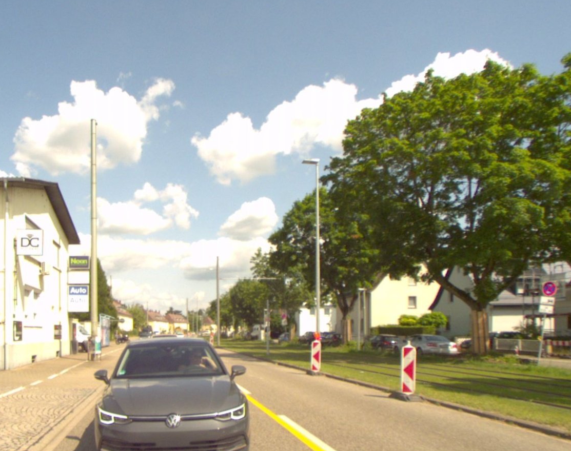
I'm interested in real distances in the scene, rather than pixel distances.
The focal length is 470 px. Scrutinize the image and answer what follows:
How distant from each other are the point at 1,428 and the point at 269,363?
61.7 feet

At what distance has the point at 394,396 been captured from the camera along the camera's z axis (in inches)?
464

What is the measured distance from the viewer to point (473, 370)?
20580 millimetres

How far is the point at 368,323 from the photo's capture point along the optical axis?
6455 cm

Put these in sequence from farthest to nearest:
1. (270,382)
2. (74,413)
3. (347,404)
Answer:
(270,382) > (347,404) > (74,413)

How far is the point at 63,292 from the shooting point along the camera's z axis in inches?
958

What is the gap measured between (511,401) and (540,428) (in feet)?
13.1

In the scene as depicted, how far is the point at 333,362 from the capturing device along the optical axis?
2484cm

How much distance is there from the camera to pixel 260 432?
704 cm

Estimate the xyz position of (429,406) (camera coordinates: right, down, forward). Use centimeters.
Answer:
(296, 384, 1038)

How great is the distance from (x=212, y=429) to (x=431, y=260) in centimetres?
2260

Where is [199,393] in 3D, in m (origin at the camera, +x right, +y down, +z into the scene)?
(-0.98, 1.92, 5.15)

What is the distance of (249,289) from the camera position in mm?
73584

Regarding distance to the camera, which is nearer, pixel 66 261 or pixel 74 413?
pixel 74 413

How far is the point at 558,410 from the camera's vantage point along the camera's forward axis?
1087 cm

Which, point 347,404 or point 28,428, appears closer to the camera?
point 28,428

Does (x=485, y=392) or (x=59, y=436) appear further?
(x=485, y=392)

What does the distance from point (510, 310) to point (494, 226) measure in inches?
1061

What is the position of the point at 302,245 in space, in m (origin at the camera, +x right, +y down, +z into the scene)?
(1.08, 1.77, 40.82)

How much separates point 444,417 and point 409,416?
2.06 feet

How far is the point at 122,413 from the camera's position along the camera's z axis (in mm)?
4428

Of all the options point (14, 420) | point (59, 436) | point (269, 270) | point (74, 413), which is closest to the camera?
point (59, 436)

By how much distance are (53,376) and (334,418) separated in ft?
35.7
